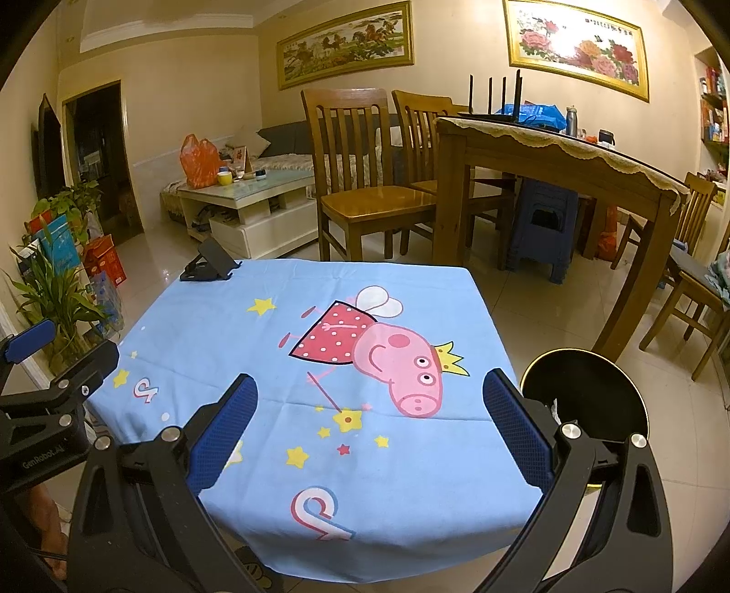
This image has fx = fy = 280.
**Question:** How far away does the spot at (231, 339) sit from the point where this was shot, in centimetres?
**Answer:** Around 39 cm.

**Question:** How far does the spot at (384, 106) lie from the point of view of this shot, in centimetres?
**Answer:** Roughly 116 cm.

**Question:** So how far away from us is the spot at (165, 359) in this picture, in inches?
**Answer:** Roughly 14 in from the viewpoint.

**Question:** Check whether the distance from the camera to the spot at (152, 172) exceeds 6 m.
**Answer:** no

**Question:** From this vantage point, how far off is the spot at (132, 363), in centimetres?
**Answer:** 33 cm, roughly.

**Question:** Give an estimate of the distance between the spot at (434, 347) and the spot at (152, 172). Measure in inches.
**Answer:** Roughly 143 in.

